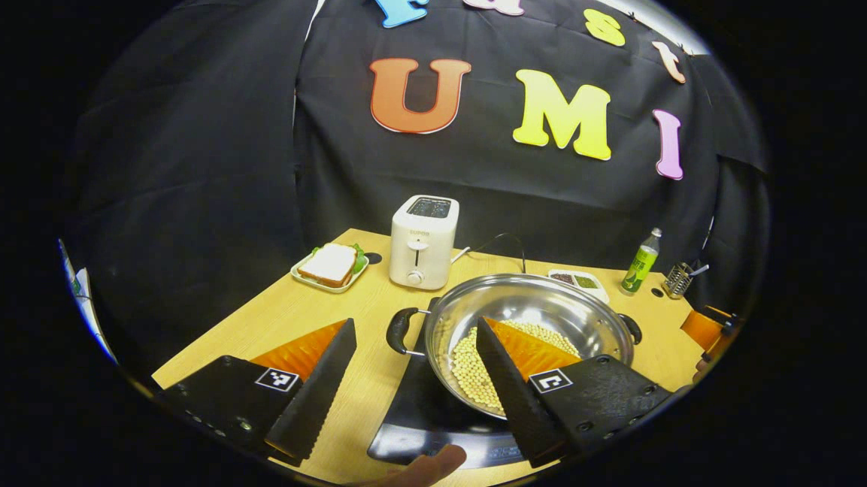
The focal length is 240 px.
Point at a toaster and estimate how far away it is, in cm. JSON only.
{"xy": [420, 241], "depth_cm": 39.9}
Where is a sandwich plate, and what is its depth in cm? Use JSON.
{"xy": [303, 279], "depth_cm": 43.0}
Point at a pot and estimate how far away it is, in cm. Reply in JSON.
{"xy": [507, 296], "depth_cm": 33.5}
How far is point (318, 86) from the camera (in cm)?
58.8
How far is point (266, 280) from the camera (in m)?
0.655
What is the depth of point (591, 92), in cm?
50.4
